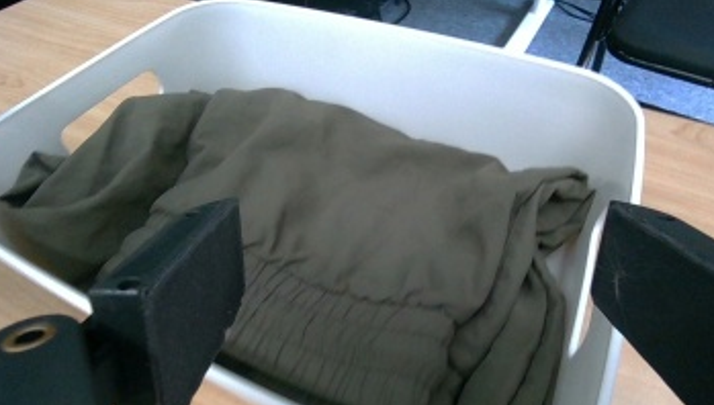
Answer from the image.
depth of the garment at pixel (350, 236) Around 240 millimeters.
Could you estimate how far the surface at (297, 221) is from the camera? Around 245 millimeters.
I'd like the distance from the camera to the bin at pixel (432, 72). Around 256 millimeters.
Looking at this photo, what's the depth of the surface at (489, 385)? Around 163 millimeters.
